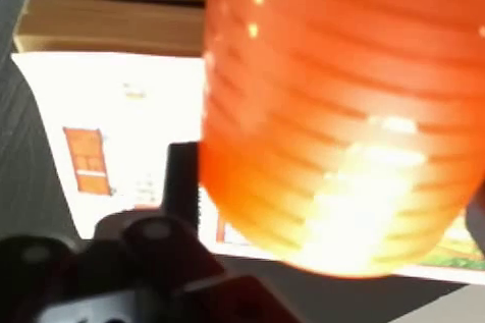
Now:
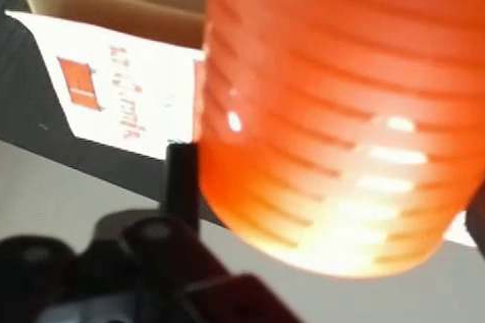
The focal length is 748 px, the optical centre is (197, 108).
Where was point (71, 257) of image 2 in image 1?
on the gripper
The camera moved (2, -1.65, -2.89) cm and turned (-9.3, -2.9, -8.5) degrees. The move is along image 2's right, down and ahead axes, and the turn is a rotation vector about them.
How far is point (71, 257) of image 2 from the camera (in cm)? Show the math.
Match in image 1: it moves with the camera, so can't triangulate
Estimated depth ≈ 11.7 cm
